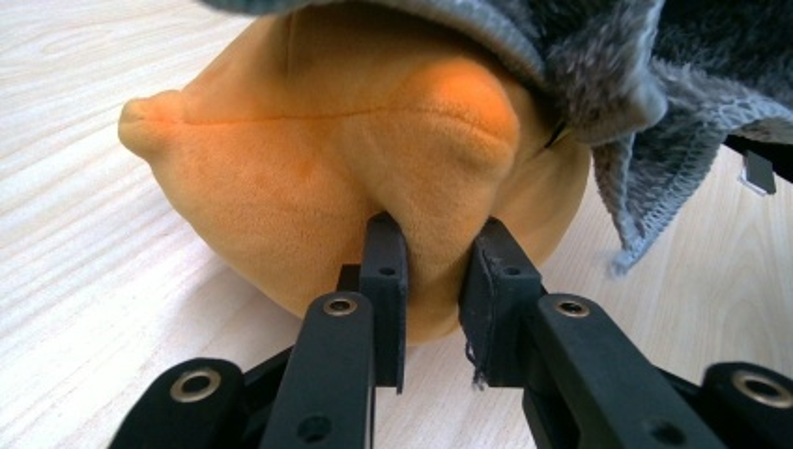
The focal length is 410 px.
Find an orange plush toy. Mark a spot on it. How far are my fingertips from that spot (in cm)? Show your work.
Where the fingertips would meet: at (431, 251), depth ≈ 11.4 cm
Orange plush toy: at (318, 176), depth ≈ 9.5 cm
Ahead = object depth - fingertip depth = 9.5 - 11.4 = -1.9 cm
Right of the fingertips ≈ -2.8 cm
Down from the fingertips ≈ -1.9 cm
Total distance = √(ahead² + right² + down²) = √((-1.9)² + (-2.8)² + (-1.9)²) = 3.9 cm
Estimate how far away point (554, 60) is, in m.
0.079
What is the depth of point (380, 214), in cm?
9.7
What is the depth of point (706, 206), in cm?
27.2
